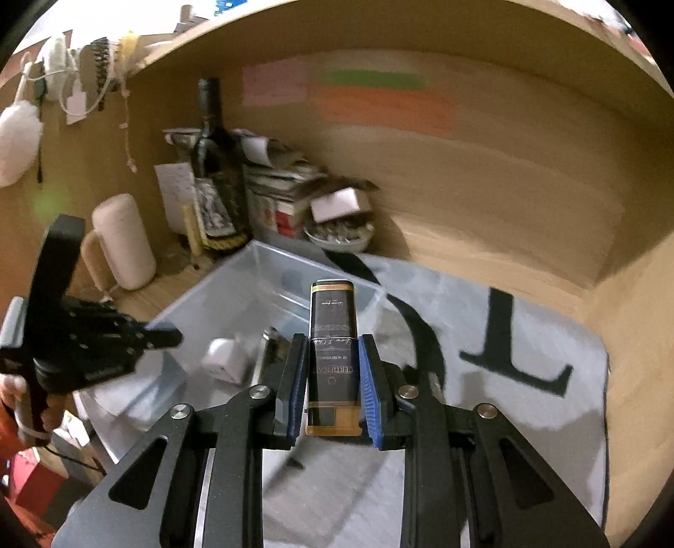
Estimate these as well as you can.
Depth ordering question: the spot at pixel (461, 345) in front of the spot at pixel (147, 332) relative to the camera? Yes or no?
no
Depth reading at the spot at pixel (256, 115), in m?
around 0.415 m
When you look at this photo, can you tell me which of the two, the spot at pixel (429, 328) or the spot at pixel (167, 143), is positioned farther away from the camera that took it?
the spot at pixel (167, 143)
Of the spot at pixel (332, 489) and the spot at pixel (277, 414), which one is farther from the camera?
the spot at pixel (332, 489)
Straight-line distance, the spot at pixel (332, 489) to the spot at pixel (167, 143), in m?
around 0.559 m
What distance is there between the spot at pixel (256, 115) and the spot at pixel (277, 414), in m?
around 0.508 m
